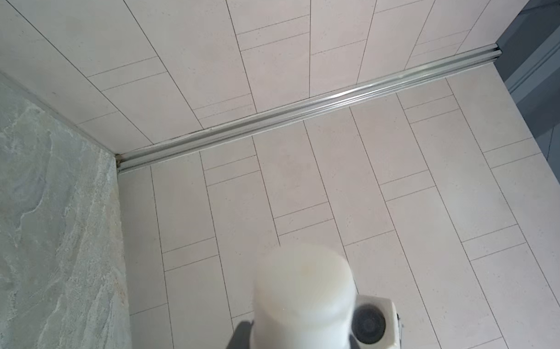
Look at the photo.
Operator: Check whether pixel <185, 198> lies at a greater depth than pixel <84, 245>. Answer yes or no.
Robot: yes
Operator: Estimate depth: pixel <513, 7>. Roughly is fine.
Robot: about 66cm
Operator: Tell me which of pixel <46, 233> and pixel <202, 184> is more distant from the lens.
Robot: pixel <202, 184>
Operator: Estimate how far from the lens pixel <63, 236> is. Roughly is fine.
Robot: about 47cm
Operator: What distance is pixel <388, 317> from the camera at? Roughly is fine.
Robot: about 20cm
